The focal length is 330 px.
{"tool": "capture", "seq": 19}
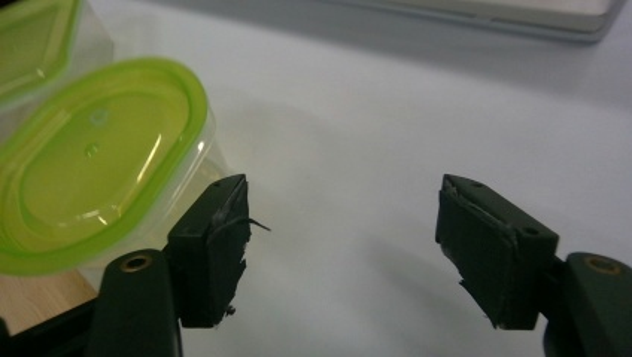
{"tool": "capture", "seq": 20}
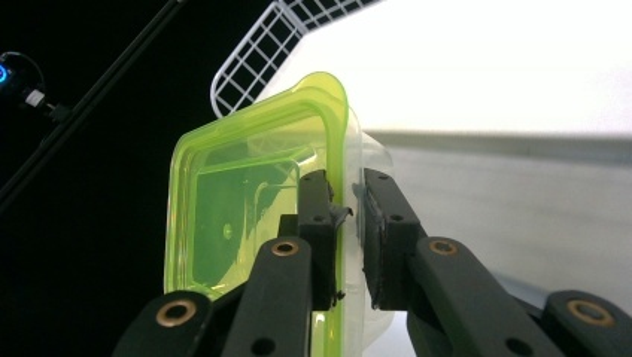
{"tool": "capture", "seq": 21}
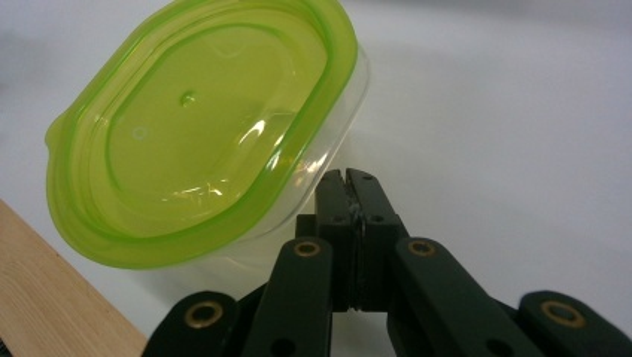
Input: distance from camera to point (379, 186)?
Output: Approximately 9.9 cm.
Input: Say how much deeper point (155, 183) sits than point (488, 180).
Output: That's about 4.1 cm.
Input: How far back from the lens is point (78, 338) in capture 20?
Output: It's 107.1 cm away.
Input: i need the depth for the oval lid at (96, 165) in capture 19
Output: Around 13.4 cm.
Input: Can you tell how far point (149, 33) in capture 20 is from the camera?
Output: Point (149, 33) in capture 20 sits about 102.7 cm away.
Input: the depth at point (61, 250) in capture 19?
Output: Its depth is about 10.9 cm.
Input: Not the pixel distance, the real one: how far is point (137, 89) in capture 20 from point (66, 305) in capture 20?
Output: About 73.4 cm, straight-line.
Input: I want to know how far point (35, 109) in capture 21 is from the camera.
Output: I'd say 23.5 cm.
